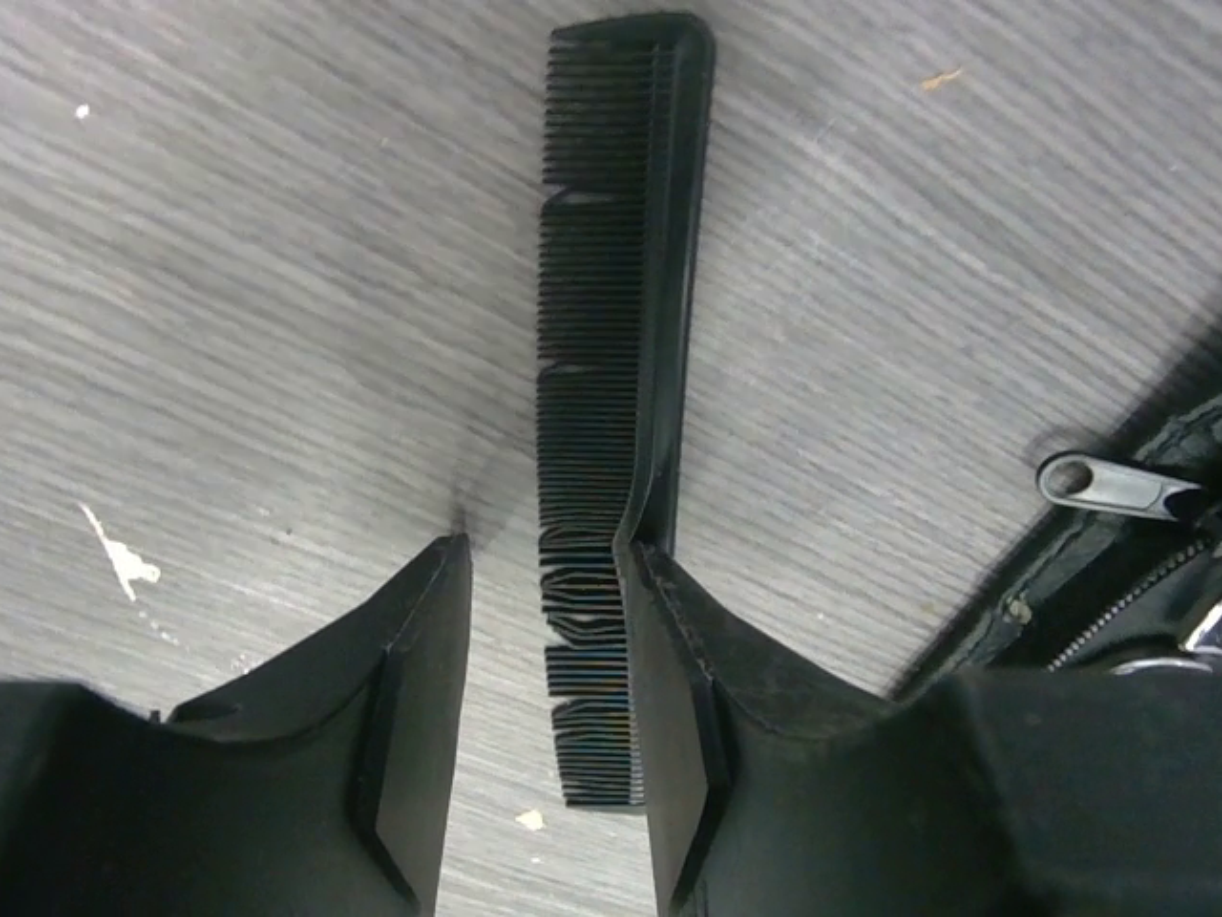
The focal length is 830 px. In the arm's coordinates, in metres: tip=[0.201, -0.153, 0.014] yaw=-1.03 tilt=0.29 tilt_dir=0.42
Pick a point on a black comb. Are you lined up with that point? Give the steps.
Black comb: at (629, 65)
Going straight down, the gripper lands at: (541, 552)
Error right in the picture ≈ 0.012 m
Error up in the picture ≈ 0.082 m
Picture right, in the arm's axes = (cos(yaw), sin(yaw)) = (cos(-1.03), sin(-1.03)) = (0.515, -0.857)
Picture up, in the arm's axes = (-sin(yaw), cos(yaw)) = (0.857, 0.515)
Move = error right × picture right + error up × picture up = 0.012 × (0.515, -0.857) + 0.082 × (0.857, 0.515) = (0.076, 0.032) m
Target = tip + move = (0.201, -0.153) + (0.076, 0.032) = (0.277, -0.121) m
Distance to move = √(0.076² + 0.032²) = 0.082 m
Lined up (within 0.02 m)? 0.082 ≥ 0.02, so no
